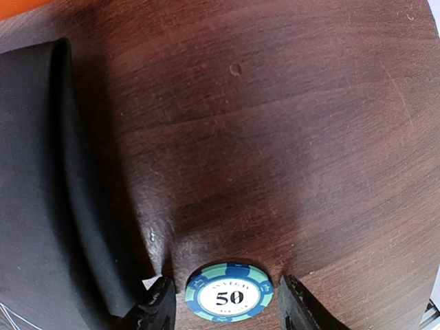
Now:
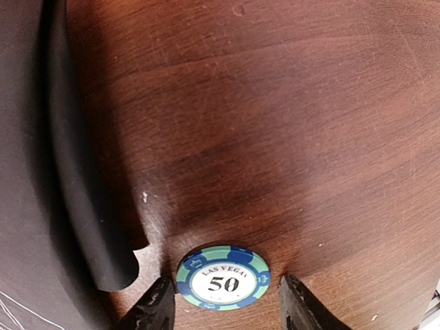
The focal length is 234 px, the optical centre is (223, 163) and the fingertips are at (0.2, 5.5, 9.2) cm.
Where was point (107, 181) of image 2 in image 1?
[118, 223]
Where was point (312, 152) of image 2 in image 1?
[302, 197]
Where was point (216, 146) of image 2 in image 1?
[216, 195]
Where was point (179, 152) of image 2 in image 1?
[183, 200]
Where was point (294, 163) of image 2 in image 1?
[286, 207]
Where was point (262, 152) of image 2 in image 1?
[257, 199]
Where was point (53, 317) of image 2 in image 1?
out of view
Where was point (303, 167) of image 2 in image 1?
[294, 210]
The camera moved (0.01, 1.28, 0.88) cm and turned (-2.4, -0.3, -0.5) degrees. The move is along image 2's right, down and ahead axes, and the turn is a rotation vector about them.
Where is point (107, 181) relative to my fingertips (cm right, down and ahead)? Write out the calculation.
In image 1: (118, 223)
Lens distortion: too large to triangulate
Depth ~ 7.4 cm
Right of the camera ~ -4.0 cm
Down from the camera ~ 0.6 cm
From the fingertips = (right, down, depth) - fingertips = (-4.0, 0.6, 7.4) - (0.2, 5.5, 9.2) = (-4.2, -4.9, -1.8) cm
If I closed now, would that point be between the fingertips? no
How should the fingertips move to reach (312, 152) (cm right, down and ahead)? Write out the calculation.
In image 1: (302, 197)
Lens distortion: small
Corrected for the turn = (302, 197) rotated by (2.4, 0.3, 0.5) degrees = (303, 188)
Disparity in y = 188 - 152 = 36 px
Pixels from centre = 188 - 163 = 25 px
Depth = (focal length * move down - pixels from centre * move ahead) / disparity = (234 * 1.28 - 25 * 0.88) / 36 = (299.52 - 22) / 36 = 277.52 / 36 = 7.7 cm
Right of the camera ~ 3.1 cm
Down from the camera ~ -0.4 cm
From the fingertips = (right, down, depth) - fingertips = (3.1, -0.4, 7.7) - (0.2, 5.5, 9.2) = (2.9, -5.9, -1.5) cm
If I closed now, would that point be between the fingertips? no
